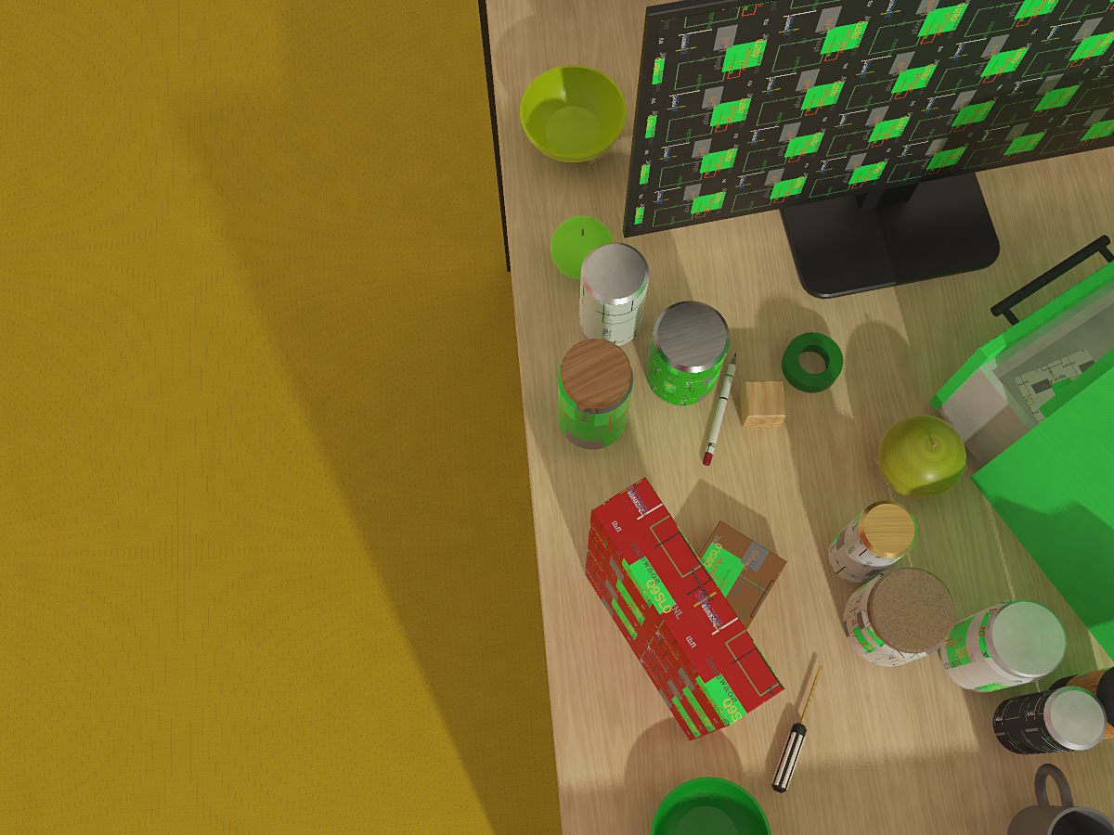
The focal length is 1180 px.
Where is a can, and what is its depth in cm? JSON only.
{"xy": [686, 353], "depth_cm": 112.5}
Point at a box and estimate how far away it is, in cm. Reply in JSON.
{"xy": [674, 614], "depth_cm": 87.6}
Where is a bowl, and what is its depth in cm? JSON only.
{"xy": [573, 113], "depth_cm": 132.6}
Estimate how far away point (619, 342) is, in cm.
123.2
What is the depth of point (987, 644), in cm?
102.5
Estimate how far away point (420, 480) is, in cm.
209.5
